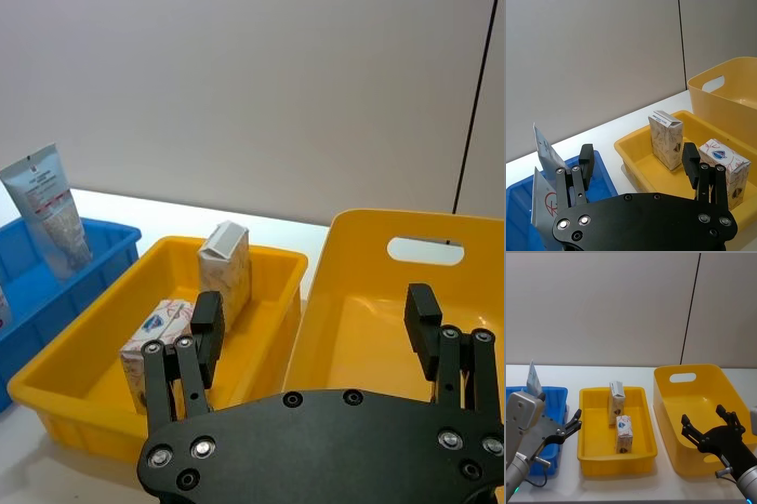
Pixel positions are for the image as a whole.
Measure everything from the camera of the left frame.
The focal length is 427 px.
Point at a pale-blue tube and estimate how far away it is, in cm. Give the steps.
Location: (49, 206)
Opposite edges: (28, 227), (74, 202)
Size in pixels = sqrt((74 - 28)^2 + (227 - 202)^2) = 52 px
Actual size: about 5.4 cm
Depth = focal length * actual size / size in pixels = 427 * 5.4 / 52 = 44.3 cm
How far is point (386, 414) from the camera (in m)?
0.115
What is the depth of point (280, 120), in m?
0.613
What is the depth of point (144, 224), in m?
0.682
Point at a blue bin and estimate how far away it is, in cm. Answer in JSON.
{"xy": [101, 242], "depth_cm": 53.0}
